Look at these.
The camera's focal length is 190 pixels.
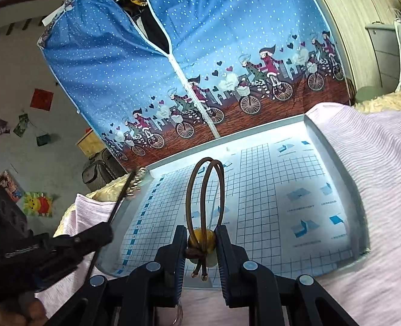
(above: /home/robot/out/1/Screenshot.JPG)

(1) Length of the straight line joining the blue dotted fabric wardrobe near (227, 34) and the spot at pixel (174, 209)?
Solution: 29.4in
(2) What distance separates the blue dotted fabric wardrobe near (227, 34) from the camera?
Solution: 25.7in
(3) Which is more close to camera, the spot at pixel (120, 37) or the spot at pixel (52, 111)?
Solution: The spot at pixel (120, 37)
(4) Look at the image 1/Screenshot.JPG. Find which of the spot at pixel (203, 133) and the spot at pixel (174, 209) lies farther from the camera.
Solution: The spot at pixel (203, 133)
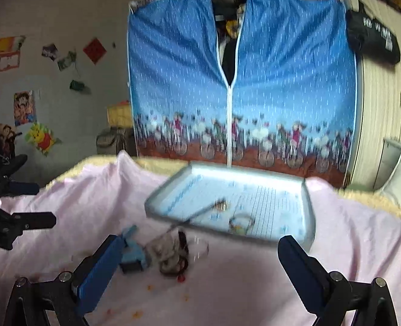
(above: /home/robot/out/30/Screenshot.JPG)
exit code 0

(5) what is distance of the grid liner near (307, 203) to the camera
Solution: 14.8in
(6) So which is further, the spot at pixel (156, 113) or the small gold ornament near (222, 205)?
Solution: The spot at pixel (156, 113)
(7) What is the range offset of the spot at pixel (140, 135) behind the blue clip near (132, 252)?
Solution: 43.4in
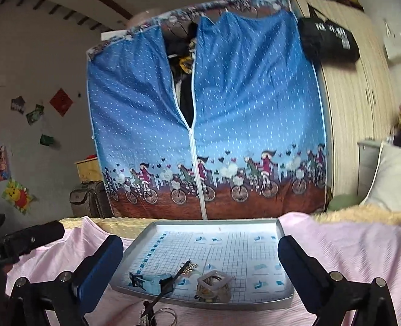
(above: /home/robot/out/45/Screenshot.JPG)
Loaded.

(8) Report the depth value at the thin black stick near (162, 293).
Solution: 9.7in
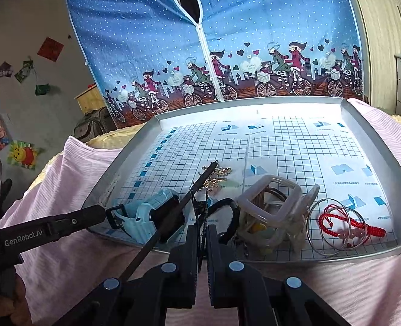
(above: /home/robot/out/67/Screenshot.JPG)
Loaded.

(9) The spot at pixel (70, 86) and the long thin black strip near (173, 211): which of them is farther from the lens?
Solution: The spot at pixel (70, 86)
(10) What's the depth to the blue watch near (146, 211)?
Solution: 5.2in
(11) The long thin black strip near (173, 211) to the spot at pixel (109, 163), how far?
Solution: 9.5in
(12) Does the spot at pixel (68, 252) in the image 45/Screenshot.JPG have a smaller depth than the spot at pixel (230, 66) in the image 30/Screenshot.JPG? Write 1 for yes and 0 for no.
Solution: 1
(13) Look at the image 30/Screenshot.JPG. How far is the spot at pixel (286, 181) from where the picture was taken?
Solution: 18.5in
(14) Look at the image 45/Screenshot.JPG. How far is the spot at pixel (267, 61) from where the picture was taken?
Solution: 34.6in
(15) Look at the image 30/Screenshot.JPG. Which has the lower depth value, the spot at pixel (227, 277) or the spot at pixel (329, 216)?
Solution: The spot at pixel (227, 277)
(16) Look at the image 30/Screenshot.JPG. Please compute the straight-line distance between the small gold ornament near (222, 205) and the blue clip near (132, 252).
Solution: 9.0in
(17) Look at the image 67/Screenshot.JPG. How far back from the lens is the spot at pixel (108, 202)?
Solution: 9.0in
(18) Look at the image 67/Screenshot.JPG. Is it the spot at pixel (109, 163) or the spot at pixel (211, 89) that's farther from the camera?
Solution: The spot at pixel (211, 89)
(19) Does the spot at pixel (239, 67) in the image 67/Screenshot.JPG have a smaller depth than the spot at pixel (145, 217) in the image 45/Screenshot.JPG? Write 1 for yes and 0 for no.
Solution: 1
